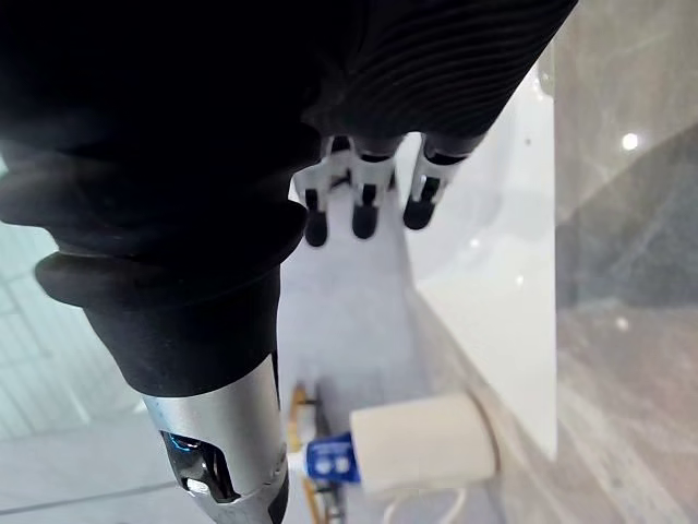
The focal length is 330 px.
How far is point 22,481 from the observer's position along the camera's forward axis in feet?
2.504

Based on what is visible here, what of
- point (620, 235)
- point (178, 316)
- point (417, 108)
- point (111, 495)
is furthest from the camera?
point (111, 495)

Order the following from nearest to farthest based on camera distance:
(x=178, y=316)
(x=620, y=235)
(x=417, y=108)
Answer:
(x=178, y=316) → (x=417, y=108) → (x=620, y=235)

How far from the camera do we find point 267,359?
7.2 cm

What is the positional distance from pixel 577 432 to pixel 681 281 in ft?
0.344

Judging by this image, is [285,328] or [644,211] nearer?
[644,211]

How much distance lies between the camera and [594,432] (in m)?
0.146

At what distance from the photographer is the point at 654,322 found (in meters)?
0.101

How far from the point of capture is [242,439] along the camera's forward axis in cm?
7.2

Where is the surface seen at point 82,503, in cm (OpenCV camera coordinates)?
(-59.9, 52.9, 75.3)

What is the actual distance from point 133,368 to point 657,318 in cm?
14.0

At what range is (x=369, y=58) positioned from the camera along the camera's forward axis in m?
0.063

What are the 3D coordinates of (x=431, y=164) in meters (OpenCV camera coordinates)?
(0.036, -0.044, 0.132)

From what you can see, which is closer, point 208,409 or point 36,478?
point 208,409

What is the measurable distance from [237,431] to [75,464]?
0.988 metres

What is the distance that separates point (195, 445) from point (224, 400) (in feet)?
0.043

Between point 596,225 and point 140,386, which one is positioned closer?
point 140,386

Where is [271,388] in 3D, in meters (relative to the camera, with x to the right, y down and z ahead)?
(-0.016, 0.026, 0.076)

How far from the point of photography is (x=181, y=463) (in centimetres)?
7.0

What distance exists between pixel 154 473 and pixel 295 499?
1.081 feet

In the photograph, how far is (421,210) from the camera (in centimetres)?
17.0

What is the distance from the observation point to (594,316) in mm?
126

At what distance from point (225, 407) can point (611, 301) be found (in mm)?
129
